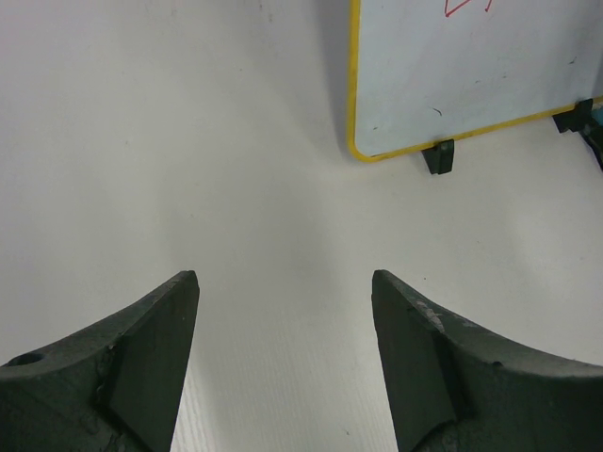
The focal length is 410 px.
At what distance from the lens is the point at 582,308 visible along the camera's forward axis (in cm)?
37.7

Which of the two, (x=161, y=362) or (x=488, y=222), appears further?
(x=488, y=222)

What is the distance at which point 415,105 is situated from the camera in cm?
32.3

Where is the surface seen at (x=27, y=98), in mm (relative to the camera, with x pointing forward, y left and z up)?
(326, 226, 105)

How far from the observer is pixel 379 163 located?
0.371 metres

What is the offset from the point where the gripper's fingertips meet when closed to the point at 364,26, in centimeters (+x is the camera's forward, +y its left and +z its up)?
(11.6, -4.7, 14.9)

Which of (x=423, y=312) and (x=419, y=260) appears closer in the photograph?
(x=423, y=312)

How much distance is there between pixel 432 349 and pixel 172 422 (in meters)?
0.076

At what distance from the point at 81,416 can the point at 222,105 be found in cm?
32.4

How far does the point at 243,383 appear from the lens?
1.011 feet

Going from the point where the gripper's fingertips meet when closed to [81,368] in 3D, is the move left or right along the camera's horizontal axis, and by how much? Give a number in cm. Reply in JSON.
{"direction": "left", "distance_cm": 3.0}

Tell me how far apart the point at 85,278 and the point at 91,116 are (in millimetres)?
135

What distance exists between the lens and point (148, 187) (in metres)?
0.328

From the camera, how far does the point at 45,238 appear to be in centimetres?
30.4

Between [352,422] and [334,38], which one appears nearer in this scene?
[352,422]

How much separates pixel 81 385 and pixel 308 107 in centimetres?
33.7

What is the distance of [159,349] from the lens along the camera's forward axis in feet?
0.336

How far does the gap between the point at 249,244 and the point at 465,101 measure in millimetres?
214

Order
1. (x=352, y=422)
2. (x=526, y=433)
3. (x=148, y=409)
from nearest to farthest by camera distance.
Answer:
(x=526, y=433) → (x=148, y=409) → (x=352, y=422)

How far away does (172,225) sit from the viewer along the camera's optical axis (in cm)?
32.5

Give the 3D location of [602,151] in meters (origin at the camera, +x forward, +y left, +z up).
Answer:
(0.405, -0.296, 0.074)

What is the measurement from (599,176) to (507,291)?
0.540ft

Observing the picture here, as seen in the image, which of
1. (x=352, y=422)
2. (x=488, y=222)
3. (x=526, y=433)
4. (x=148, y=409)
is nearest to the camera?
(x=526, y=433)

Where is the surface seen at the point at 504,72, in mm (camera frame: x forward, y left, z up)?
(334, -165, 125)

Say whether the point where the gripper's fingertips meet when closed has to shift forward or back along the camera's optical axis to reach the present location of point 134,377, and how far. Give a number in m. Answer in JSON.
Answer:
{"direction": "back", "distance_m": 0.063}

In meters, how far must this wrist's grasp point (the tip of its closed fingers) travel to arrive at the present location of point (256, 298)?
0.182

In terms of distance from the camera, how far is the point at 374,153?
1.115ft
